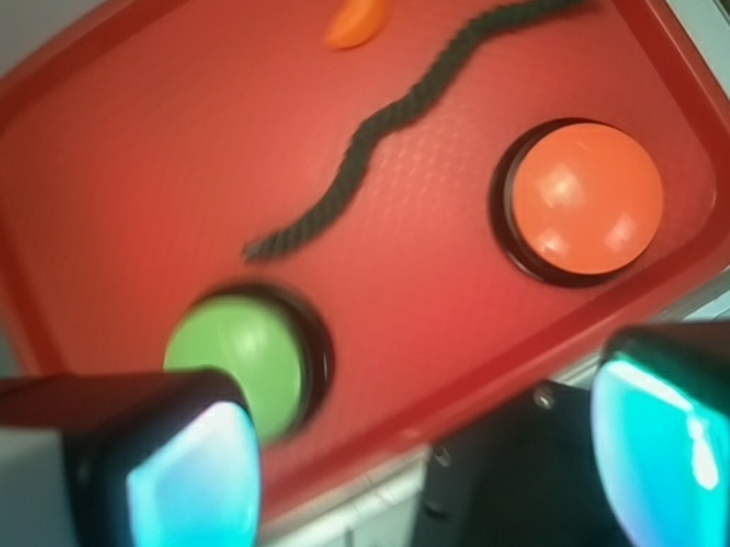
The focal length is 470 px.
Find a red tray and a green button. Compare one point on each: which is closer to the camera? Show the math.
Red tray: pixel (173, 130), depth: about 26.2 cm
Green button: pixel (240, 336), depth: about 21.8 cm
Compare the depths: 21.8 < 26.2
Answer: green button
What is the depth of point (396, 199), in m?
0.255
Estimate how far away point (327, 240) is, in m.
0.254
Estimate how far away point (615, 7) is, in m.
0.257
